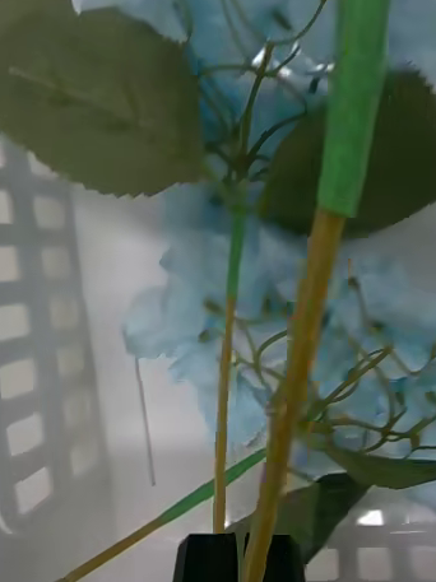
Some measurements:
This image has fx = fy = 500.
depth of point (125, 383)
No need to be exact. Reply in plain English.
Point (125, 383) has a depth from the camera of 28 centimeters.
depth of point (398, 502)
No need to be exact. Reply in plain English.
Point (398, 502) has a depth from the camera of 25 centimeters.
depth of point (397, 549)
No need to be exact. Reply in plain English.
Point (397, 549) has a depth from the camera of 24 centimeters.
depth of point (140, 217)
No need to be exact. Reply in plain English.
Point (140, 217) has a depth from the camera of 28 centimeters.
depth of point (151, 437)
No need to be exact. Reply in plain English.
Point (151, 437) has a depth from the camera of 28 centimeters.
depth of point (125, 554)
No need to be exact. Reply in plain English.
Point (125, 554) has a depth from the camera of 27 centimeters.
